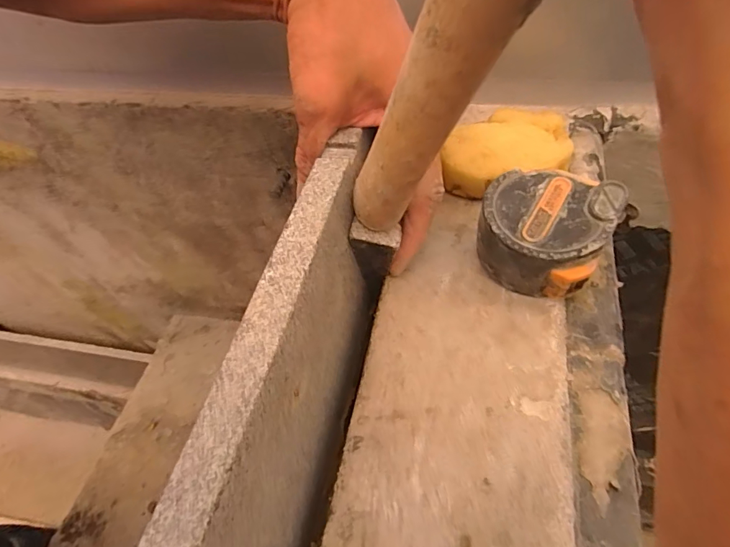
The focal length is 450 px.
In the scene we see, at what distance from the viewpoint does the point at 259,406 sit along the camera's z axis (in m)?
0.15

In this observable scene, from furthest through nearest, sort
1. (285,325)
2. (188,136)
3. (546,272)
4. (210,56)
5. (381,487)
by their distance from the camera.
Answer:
(188,136), (210,56), (546,272), (381,487), (285,325)

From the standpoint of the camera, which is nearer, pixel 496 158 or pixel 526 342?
pixel 526 342

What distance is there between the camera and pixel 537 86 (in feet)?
1.13

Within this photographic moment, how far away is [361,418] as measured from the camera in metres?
0.22

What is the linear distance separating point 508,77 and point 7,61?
466 mm

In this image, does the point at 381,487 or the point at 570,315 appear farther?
the point at 570,315

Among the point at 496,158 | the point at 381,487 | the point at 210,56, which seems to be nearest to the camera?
the point at 381,487

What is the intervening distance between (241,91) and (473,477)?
37.3 centimetres

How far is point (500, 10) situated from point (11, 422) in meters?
2.07

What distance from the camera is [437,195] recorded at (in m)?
0.24

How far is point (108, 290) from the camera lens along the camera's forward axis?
809 millimetres

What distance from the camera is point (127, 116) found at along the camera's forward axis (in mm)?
445

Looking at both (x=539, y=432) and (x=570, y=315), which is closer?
(x=539, y=432)

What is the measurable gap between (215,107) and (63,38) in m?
0.15

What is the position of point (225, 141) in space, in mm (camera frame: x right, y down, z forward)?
(-135, -129, 439)

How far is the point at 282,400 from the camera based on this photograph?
0.17 meters

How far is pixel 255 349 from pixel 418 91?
0.11 metres

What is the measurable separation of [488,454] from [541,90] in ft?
0.92

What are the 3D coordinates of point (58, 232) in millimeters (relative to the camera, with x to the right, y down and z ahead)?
(-449, -61, 673)

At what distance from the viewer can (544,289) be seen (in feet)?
0.77

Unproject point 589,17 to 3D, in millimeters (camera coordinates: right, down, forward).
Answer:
(154, -175, 299)

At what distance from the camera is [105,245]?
677 mm
